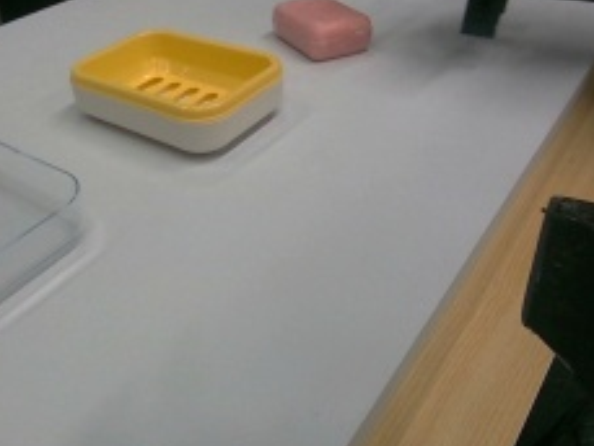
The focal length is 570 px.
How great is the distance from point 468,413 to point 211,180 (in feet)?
0.581

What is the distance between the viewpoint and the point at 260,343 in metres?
0.236

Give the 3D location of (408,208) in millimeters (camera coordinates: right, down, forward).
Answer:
(56, -8, 309)

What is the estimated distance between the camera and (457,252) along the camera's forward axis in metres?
0.283

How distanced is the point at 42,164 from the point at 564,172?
30.3 centimetres

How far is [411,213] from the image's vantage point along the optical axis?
30.5cm

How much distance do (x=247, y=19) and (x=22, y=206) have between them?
31.8 centimetres

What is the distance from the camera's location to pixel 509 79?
428mm

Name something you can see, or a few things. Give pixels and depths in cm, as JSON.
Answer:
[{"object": "tray", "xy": [19, 211], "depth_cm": 29.7}]

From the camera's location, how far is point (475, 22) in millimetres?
409

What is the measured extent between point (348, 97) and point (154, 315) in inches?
9.00

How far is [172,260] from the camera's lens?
0.893ft

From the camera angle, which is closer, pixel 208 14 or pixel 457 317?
pixel 457 317

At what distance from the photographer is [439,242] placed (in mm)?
288

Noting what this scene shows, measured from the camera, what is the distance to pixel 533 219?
32.4 cm

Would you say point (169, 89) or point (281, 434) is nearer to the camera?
point (281, 434)

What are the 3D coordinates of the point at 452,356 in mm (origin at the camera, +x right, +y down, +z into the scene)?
(63, 55, 251)

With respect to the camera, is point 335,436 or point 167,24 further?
point 167,24
